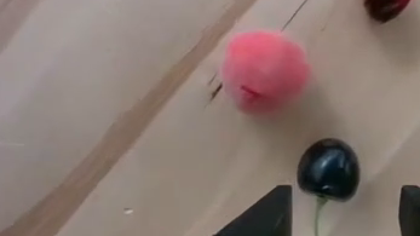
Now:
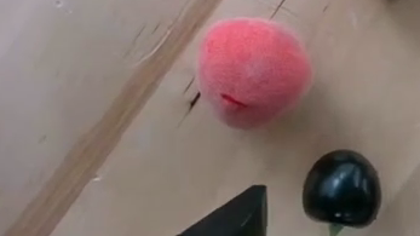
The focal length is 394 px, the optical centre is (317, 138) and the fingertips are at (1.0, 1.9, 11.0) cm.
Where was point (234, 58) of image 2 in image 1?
[252, 59]
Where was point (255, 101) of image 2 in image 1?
[267, 92]
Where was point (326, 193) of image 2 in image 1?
[316, 171]
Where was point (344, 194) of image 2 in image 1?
[330, 173]
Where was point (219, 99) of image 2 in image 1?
[239, 90]
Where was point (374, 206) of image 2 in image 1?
[354, 185]
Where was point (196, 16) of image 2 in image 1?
[222, 27]
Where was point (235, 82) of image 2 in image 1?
[252, 77]
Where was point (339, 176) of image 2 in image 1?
[327, 158]
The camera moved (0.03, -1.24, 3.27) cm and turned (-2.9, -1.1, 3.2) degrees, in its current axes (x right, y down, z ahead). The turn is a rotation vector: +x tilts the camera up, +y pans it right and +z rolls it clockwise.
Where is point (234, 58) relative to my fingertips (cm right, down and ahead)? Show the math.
Match in image 1: (252, 59)
Lens distortion: small
Corrected for the turn = (252, 59) rotated by (2.9, 1.1, -3.2) degrees = (254, 42)
Disparity in x = 254 - 234 = 20 px
Pixels from centre = 254 - 317 = -63 px
Depth = (focal length · move right - pixels from centre · move ahead) / disparity = (394 · 0.03 - (-63) · 3.27) / 20 = (11.82 - (-206.01)) / 20 = 217.83 / 20 = 10.9 cm
Right of the camera = (x - centre x) · depth / focal length = (234 - 317) · 10.9 / 394 = -2.3 cm
Down from the camera = (y - centre y) · depth / focal length = (58 - 138) · 10.9 / 394 = -2.2 cm
From the fingertips = (right, down, depth) - fingertips = (-2.3, -2.2, 10.9) - (1.0, 1.9, 11.0) = (-3.3, -4.1, -0.1) cm
Is that point where the fingertips would close? no
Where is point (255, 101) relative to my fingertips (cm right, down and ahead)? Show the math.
Match in image 1: (267, 92)
Lens distortion: small
Corrected for the turn = (267, 92) rotated by (2.9, 1.1, -3.2) degrees = (271, 74)
Disparity in y = 74 - 101 = -27 px
Pixels from centre = 74 - 138 = -64 px
Depth = (focal length · move down - pixels from centre · move ahead) / disparity = (394 · (-1.24) - (-64) · 3.27) / (-27) = (-488.56 - (-209.28)) / (-27) = -279.28 / (-27) = 10.3 cm
Right of the camera = (x - centre x) · depth / focal length = (255 - 317) · 10.3 / 394 = -1.6 cm
Down from the camera = (y - centre y) · depth / focal length = (101 - 138) · 10.3 / 394 = -1.0 cm
From the fingertips = (right, down, depth) - fingertips = (-1.6, -1.0, 10.3) - (1.0, 1.9, 11.0) = (-2.6, -2.9, -0.7) cm
Is that point where the fingertips would close? no
